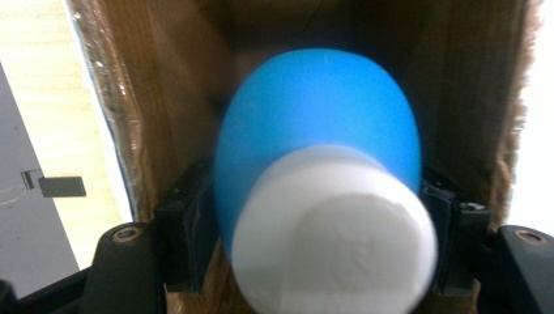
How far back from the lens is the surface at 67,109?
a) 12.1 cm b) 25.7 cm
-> b)
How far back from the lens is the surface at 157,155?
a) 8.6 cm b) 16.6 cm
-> a)
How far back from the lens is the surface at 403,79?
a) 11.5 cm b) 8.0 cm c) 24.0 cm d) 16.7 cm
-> a)
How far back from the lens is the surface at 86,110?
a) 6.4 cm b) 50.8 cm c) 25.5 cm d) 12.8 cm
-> c)
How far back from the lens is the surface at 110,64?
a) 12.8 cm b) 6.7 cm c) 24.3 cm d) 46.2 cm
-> b)
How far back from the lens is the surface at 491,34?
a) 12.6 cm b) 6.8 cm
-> b)
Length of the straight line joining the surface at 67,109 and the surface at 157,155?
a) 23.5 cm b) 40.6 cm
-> a)
